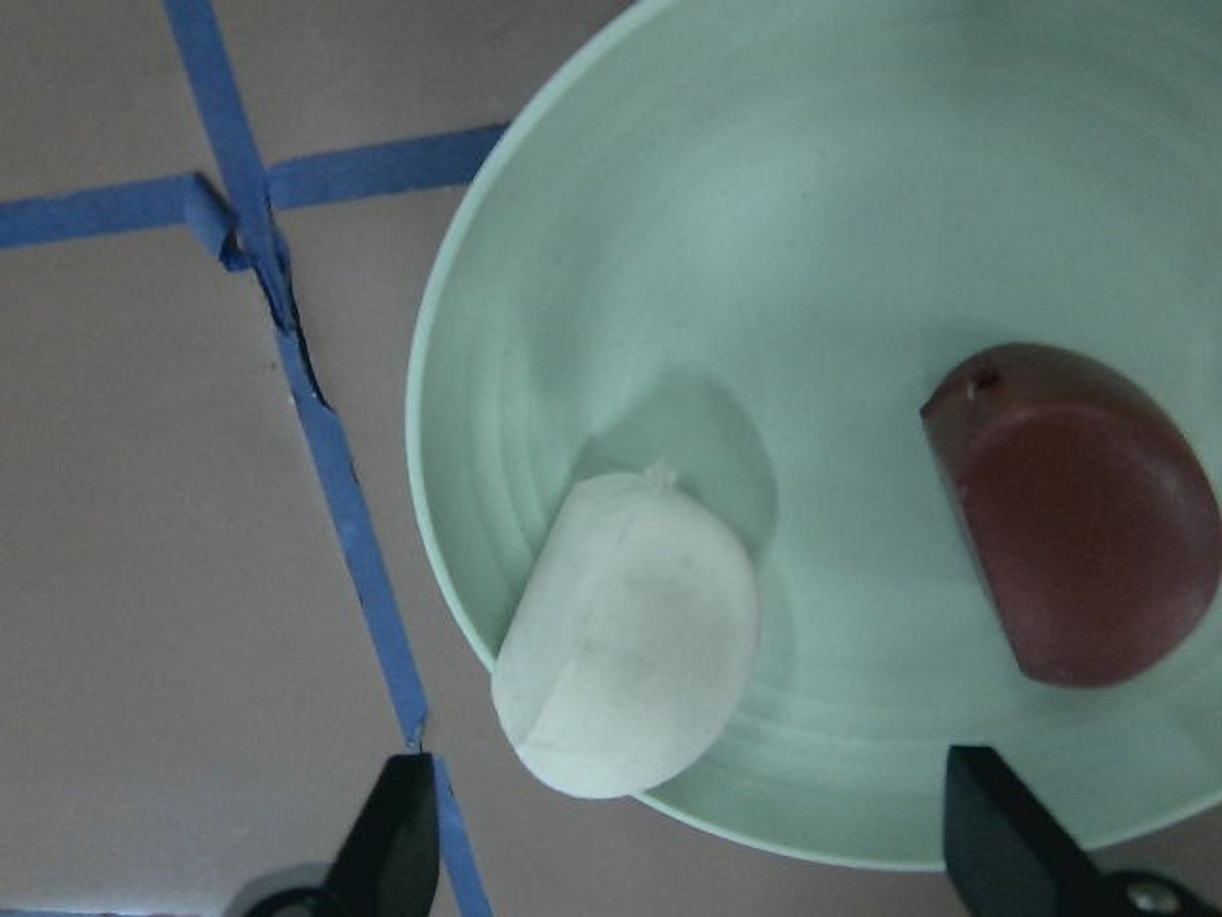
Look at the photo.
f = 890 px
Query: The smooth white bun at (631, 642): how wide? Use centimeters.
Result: 5.1 centimeters
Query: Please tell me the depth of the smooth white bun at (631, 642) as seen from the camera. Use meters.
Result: 0.166 meters
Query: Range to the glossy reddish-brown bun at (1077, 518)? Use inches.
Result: 5.8 inches
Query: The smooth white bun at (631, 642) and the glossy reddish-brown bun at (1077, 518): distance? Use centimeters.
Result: 8.0 centimeters
